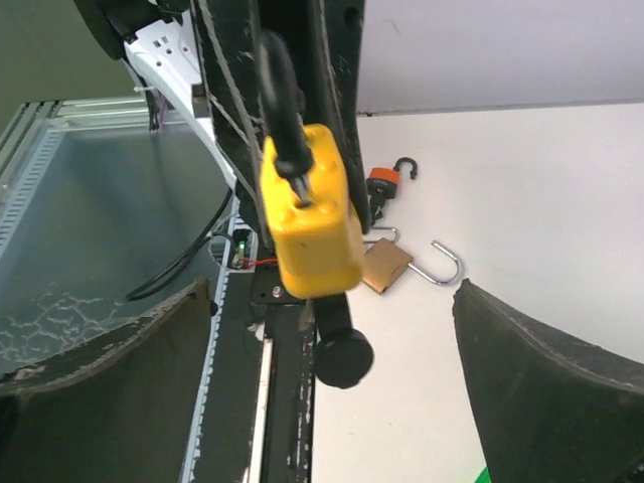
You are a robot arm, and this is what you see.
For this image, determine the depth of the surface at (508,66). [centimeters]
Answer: Its depth is about 70.1 centimeters.
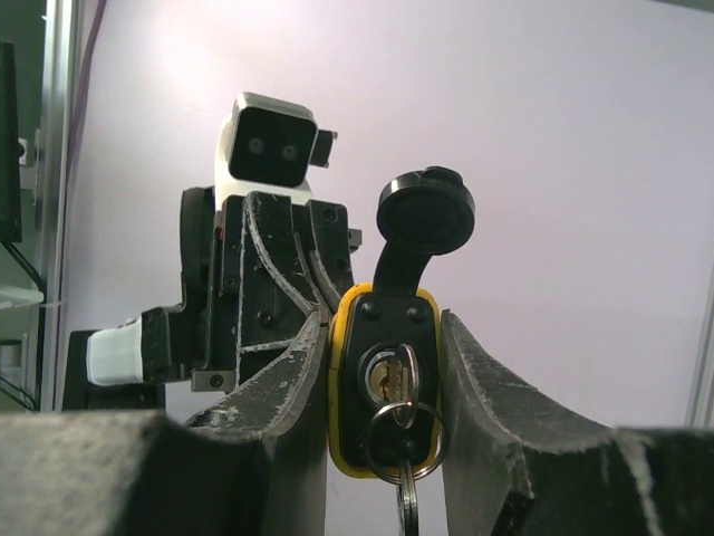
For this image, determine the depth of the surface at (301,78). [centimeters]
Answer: Its depth is about 67.4 centimeters.
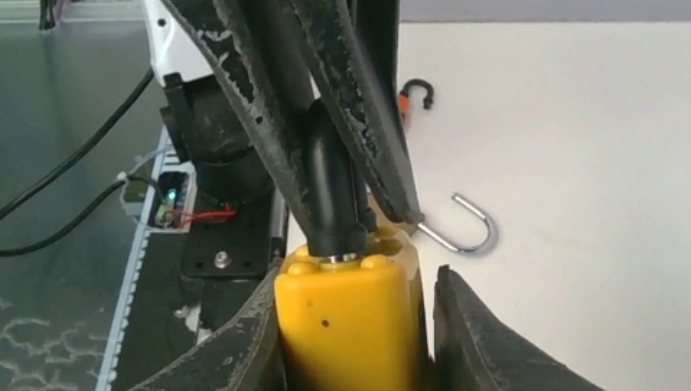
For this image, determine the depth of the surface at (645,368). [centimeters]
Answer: Its depth is about 46.0 centimeters.
